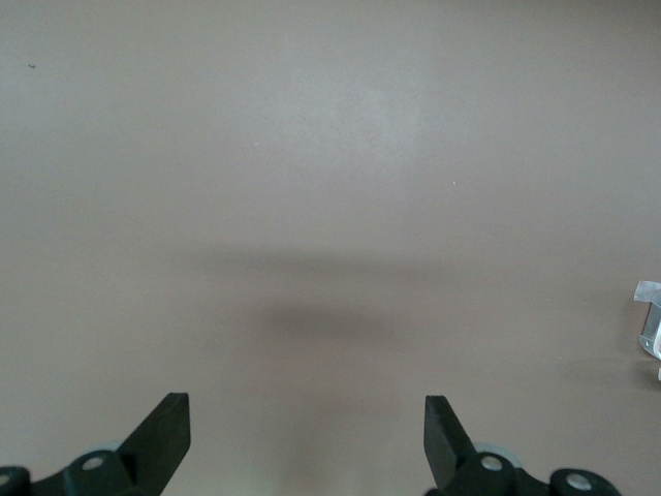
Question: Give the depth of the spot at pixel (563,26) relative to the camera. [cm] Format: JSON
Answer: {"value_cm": 50.6}

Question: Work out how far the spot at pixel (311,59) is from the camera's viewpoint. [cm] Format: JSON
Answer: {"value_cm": 52.0}

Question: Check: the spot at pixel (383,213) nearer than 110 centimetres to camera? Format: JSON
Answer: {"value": true}

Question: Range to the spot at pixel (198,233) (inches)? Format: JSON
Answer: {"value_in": 22.4}

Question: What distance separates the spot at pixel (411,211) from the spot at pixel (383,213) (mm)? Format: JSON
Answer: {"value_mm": 39}

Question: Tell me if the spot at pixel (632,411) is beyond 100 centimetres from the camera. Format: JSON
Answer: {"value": false}

